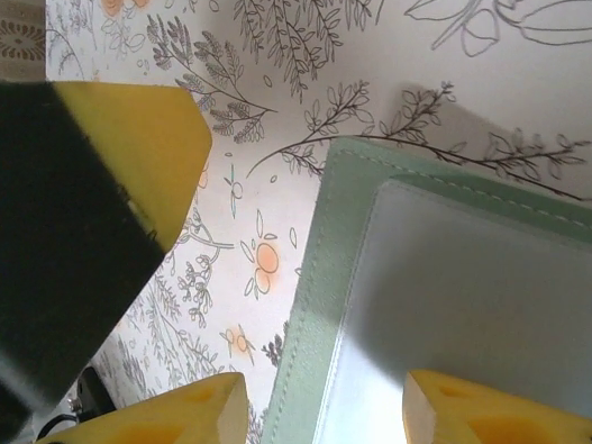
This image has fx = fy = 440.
1. Which one is less deep in the scene, the surface at (297, 81) or the surface at (510, 125)?
(A) the surface at (510, 125)
(B) the surface at (297, 81)
(A)
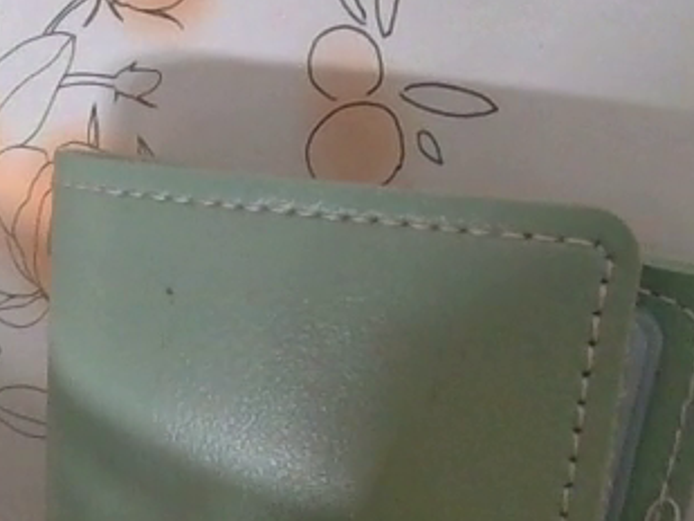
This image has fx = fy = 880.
2. Which one is less deep in the scene, the surface at (569, 284) or the surface at (43, 144)?
(A) the surface at (569, 284)
(B) the surface at (43, 144)
(A)
